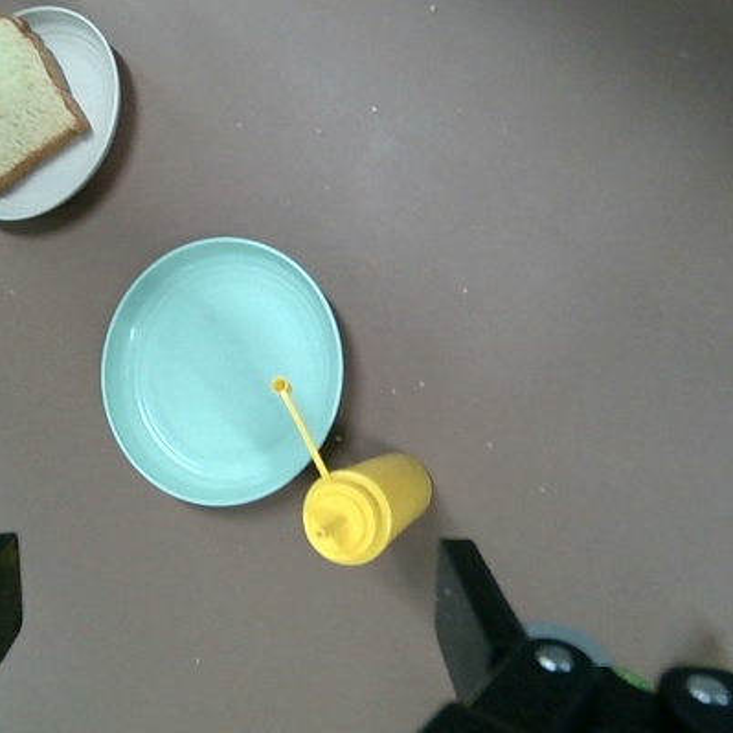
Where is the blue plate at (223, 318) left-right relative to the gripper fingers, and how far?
Best guess: 1.2 in left.
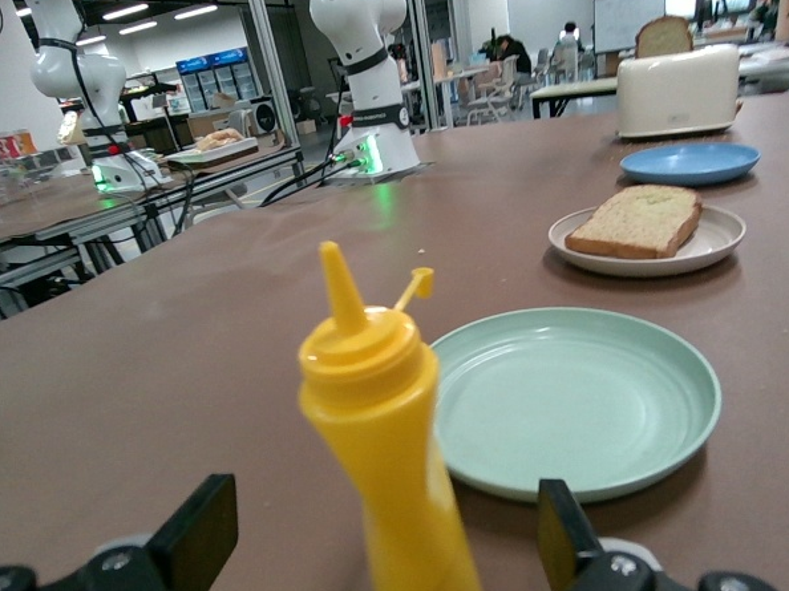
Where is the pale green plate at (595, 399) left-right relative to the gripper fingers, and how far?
Best guess: 4.9 in right.
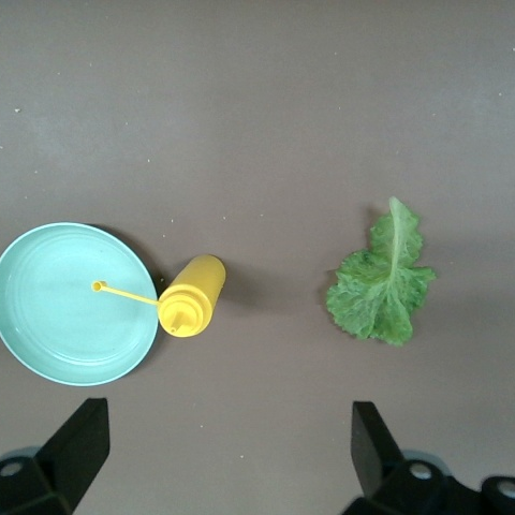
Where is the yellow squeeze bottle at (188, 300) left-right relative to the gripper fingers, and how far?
Best guess: 1.9 in left.
